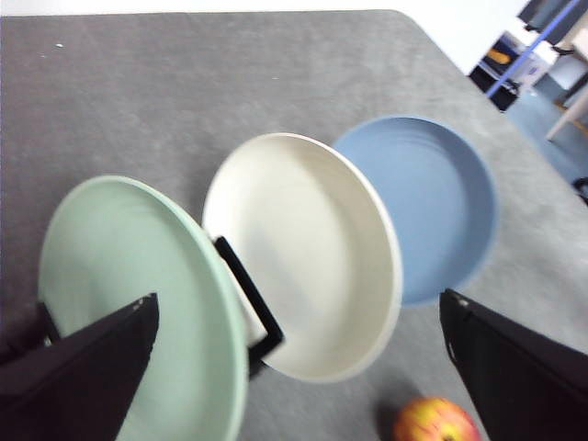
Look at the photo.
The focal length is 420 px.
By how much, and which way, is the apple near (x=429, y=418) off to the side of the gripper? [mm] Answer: 111 millimeters to the right
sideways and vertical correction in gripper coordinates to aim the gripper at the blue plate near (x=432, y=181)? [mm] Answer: 137 millimeters to the right, 42 millimeters down
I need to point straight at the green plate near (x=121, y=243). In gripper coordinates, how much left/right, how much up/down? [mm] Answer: 122 millimeters to the left, 42 millimeters down
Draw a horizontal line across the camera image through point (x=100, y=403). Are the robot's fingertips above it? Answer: yes
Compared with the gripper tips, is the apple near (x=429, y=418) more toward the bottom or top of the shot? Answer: bottom
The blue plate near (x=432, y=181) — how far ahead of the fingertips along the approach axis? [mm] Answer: 309 millimeters
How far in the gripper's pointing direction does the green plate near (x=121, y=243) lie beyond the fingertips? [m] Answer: 0.146 meters
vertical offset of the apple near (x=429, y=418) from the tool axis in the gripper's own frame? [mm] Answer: 215 millimeters down
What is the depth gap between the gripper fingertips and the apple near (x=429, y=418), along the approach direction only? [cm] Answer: 16.5 centimeters
